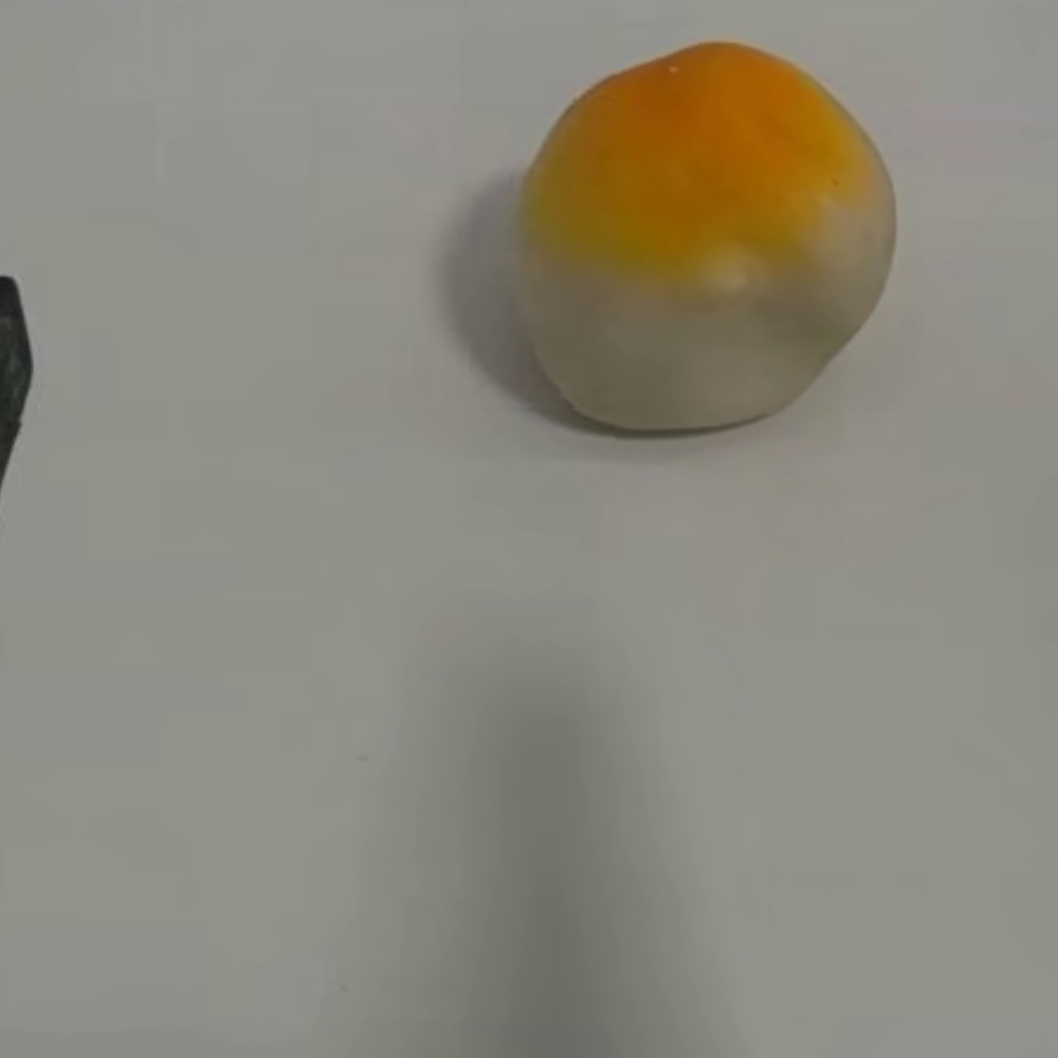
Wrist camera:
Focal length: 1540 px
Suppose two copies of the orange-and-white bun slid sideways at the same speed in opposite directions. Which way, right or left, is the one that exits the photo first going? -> right
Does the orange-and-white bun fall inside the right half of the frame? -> yes
